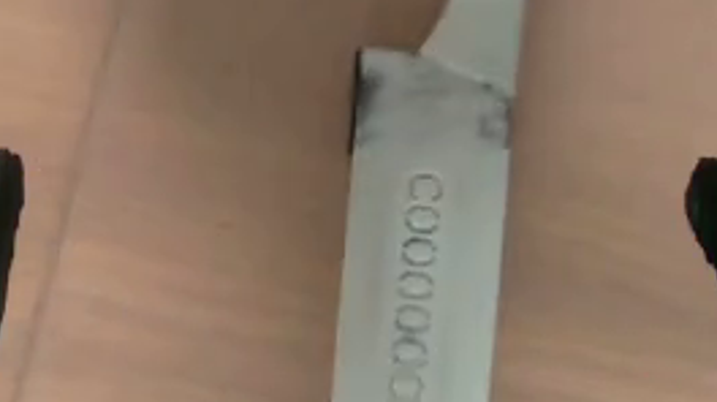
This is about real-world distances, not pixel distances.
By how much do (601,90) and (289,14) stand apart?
0.09 metres

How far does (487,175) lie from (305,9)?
0.240ft

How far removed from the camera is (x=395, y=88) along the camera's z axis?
0.802 feet

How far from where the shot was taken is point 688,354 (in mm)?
245

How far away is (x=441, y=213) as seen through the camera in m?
0.24

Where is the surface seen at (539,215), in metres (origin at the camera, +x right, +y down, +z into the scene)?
(0.050, 0.004, 0.251)

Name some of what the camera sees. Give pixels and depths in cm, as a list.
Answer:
- knife [425, 340]: 23.5 cm

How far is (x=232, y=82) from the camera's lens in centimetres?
25.6

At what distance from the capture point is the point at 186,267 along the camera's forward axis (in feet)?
0.80

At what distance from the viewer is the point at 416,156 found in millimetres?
241

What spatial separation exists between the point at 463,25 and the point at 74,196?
0.12 metres

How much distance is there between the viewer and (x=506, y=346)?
24.4 centimetres

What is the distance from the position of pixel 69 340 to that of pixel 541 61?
15.7cm

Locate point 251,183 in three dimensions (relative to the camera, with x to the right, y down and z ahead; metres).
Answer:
(-0.031, -0.005, 0.250)

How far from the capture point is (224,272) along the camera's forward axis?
245mm
